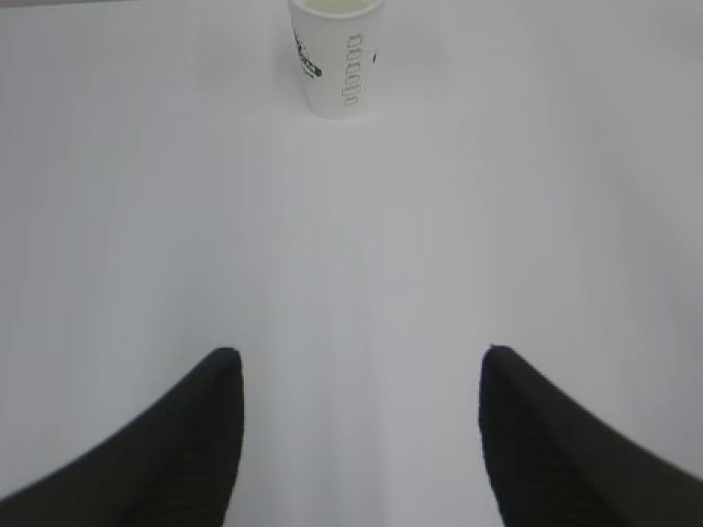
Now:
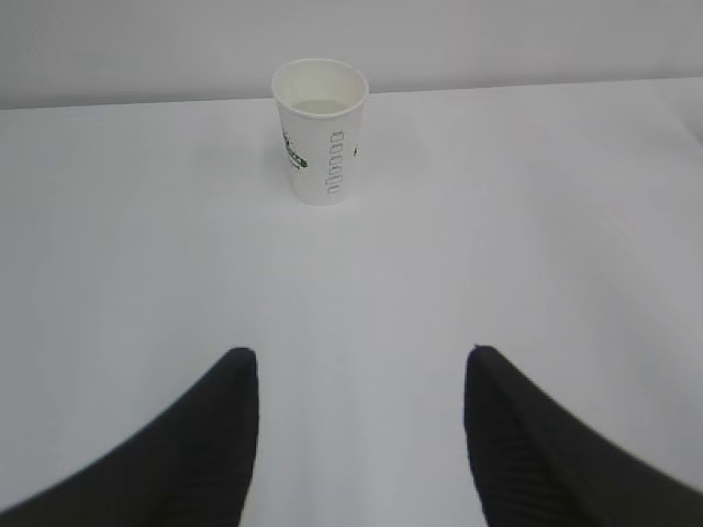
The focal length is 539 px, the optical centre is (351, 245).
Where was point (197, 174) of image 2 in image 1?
[202, 82]
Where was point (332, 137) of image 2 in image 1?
[349, 42]
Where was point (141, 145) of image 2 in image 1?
[140, 49]
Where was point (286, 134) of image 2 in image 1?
[298, 37]
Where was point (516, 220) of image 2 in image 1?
[550, 135]
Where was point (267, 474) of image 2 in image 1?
[283, 401]
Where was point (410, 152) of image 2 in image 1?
[435, 56]
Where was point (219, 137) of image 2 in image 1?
[224, 40]
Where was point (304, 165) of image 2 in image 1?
[319, 73]
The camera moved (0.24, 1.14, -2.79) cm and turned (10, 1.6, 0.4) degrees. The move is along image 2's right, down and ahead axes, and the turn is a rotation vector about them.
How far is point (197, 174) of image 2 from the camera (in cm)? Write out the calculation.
In image 1: (202, 82)
Lens distortion: small
Without the rotation = (202, 82) rotated by (-10, -1.6, -0.4) degrees = (191, 181)
Shift in y = 181 - 174 = 7 px, too small to triangulate
Depth: about 55.9 cm
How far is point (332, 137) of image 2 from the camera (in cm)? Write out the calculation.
In image 1: (349, 42)
Lens distortion: small
Without the rotation = (349, 42) rotated by (-10, -1.6, -0.4) degrees = (333, 144)
Shift in y = 144 - 137 = 7 px, too small to triangulate
Depth: about 46.0 cm
